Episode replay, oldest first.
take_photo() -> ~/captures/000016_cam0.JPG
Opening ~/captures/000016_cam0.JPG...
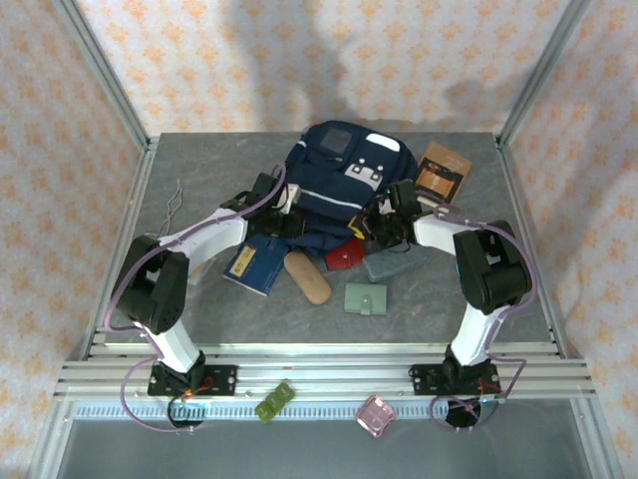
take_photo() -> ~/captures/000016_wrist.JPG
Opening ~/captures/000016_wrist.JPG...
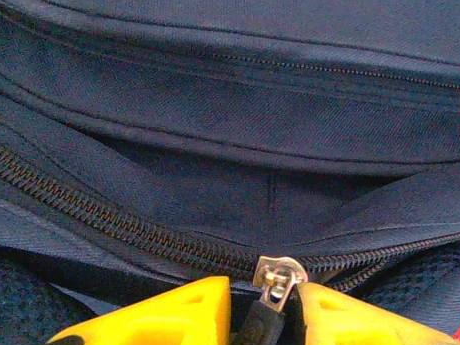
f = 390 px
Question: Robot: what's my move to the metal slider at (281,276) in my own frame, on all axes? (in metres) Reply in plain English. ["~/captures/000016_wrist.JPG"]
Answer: Along the gripper's own axes, the metal slider at (281,276) is offset from the fingertips by 0.005 metres to the right, 0.006 metres up and 0.003 metres forward.

